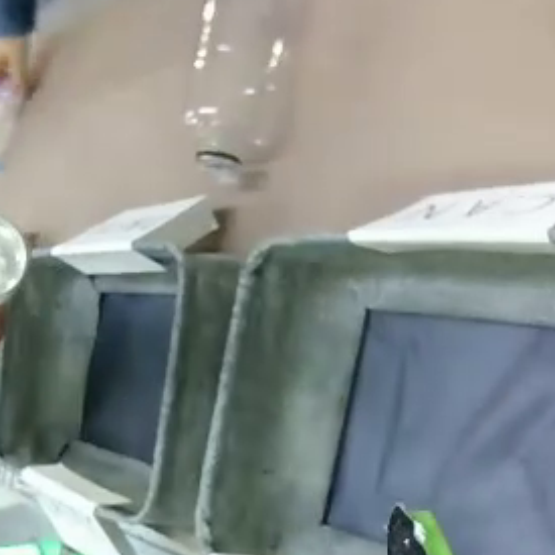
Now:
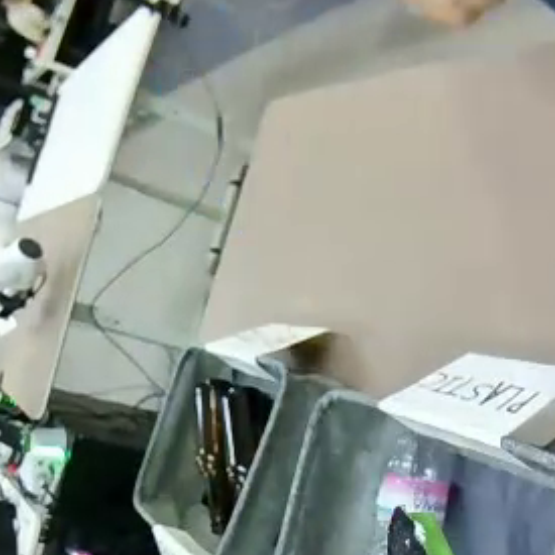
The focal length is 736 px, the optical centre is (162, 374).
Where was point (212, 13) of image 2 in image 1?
out of view
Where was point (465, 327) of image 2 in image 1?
[129, 199]
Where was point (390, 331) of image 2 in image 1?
[76, 219]
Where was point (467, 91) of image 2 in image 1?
[129, 21]
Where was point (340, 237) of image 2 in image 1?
[36, 156]
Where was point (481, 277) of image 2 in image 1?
[138, 158]
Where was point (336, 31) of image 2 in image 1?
[66, 12]
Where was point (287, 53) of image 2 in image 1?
hidden
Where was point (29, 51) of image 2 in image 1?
out of view
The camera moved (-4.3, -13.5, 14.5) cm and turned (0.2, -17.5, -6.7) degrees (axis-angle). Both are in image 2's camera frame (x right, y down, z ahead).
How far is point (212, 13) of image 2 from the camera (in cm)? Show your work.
In image 1: out of view, so can't triangulate
Depth by eye ≈ 381.8 cm
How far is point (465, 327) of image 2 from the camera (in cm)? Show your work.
In image 1: (129, 199)
Lens distortion: too large to triangulate
Depth by eye ≈ 60.8 cm
